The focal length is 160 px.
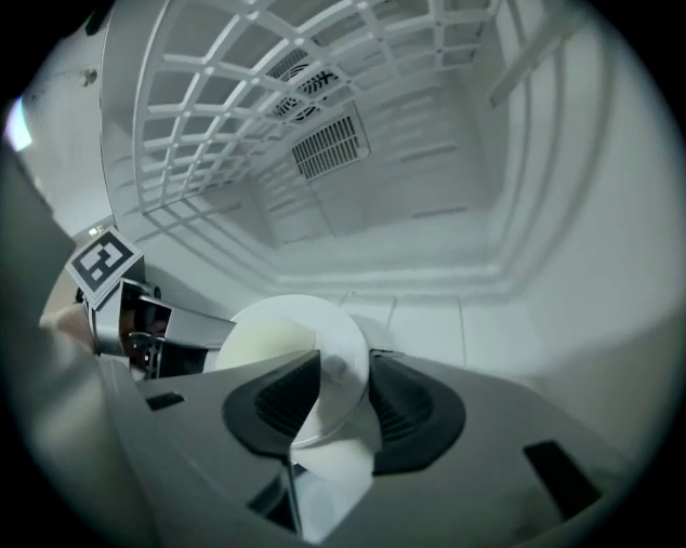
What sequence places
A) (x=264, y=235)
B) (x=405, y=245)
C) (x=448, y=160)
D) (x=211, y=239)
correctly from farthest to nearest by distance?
1. (x=264, y=235)
2. (x=211, y=239)
3. (x=405, y=245)
4. (x=448, y=160)

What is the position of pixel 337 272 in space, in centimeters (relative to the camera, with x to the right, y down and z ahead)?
(-0.9, -0.2, 24.5)

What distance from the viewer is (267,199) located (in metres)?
0.238

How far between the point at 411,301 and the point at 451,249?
7.4 centimetres

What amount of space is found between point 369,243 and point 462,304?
0.126m

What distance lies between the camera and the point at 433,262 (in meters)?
0.175

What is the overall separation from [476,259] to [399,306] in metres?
0.100

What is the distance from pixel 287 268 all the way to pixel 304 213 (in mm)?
118

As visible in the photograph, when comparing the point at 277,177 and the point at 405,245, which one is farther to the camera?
the point at 277,177

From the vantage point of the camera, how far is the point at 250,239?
10.23 inches

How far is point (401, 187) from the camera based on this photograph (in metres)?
0.154

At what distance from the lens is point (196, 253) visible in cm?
18.7

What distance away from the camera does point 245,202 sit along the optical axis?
244mm

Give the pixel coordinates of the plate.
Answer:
(320, 322)

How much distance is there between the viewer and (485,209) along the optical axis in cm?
12.4

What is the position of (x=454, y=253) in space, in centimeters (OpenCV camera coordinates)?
(12.4, -2.3, 16.0)

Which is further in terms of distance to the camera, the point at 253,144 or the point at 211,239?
the point at 211,239

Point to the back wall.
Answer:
(327, 144)

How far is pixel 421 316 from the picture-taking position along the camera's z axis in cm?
13.8

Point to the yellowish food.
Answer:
(255,344)
